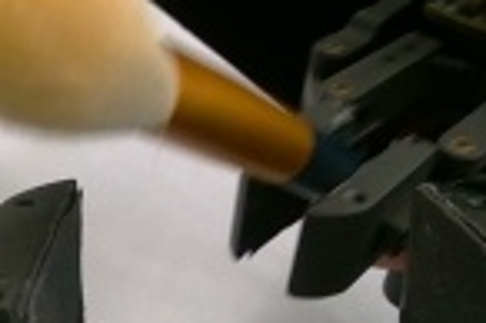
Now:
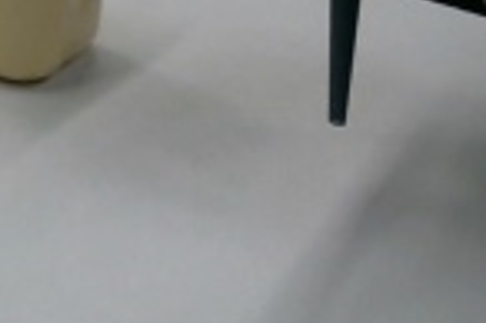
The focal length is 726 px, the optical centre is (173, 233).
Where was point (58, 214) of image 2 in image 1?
out of view
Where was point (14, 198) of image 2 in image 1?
out of view
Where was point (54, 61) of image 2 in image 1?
out of view
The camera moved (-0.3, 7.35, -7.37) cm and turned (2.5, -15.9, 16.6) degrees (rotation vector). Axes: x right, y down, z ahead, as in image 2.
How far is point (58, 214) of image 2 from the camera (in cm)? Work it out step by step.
Match in image 1: out of view, so can't triangulate
Estimated depth: about 30.3 cm
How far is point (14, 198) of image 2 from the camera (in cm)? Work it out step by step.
Match in image 1: out of view, so can't triangulate
Estimated depth: about 30.7 cm
